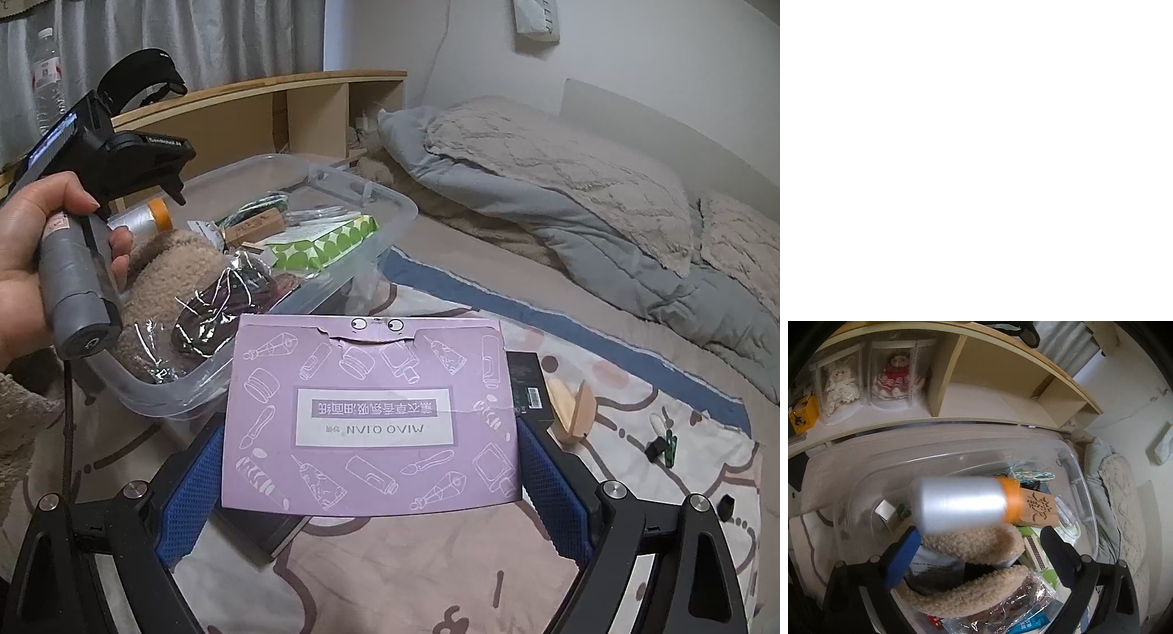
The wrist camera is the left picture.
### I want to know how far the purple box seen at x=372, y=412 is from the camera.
10.6 cm

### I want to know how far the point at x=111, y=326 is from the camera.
11.5 cm

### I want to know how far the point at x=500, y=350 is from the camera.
11.9 cm

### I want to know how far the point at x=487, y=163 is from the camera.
69.1 cm

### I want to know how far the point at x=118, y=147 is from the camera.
14.2 cm

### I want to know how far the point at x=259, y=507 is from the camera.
8.8 cm

